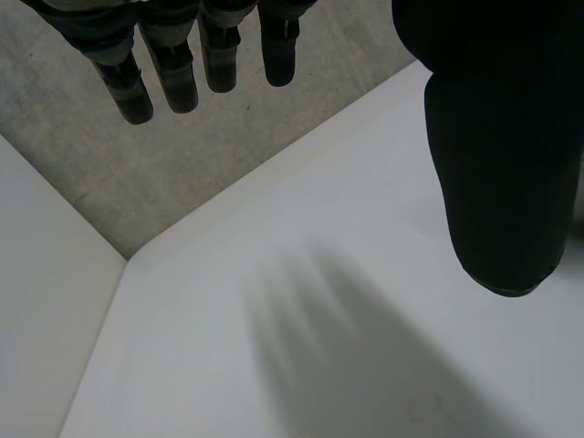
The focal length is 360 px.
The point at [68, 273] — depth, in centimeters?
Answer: About 49.6 cm
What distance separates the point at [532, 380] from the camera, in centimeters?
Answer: About 14.3 cm
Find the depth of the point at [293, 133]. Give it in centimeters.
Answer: About 68.5 cm
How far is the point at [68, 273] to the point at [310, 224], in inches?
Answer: About 14.1 in
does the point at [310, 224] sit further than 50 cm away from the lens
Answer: No
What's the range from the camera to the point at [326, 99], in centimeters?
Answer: About 67.8 cm
